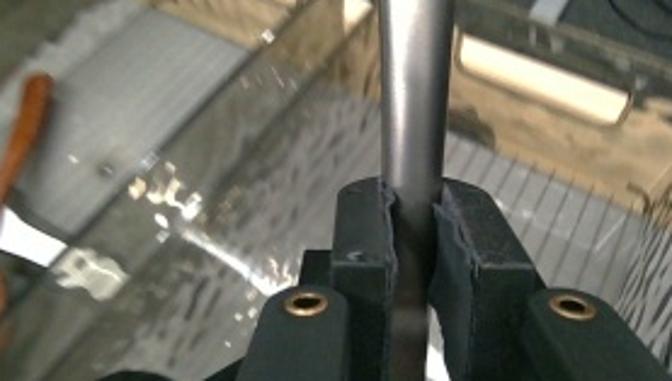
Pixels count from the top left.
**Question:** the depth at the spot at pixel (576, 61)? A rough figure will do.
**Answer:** Estimated at 23 centimetres.

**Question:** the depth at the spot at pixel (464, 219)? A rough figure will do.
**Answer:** Estimated at 8 centimetres.

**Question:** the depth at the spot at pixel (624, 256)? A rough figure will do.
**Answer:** Estimated at 24 centimetres.

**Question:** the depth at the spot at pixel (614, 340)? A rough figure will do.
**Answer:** Estimated at 6 centimetres.

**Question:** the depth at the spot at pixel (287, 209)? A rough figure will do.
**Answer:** Estimated at 25 centimetres.

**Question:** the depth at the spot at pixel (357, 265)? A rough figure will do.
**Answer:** Estimated at 7 centimetres.

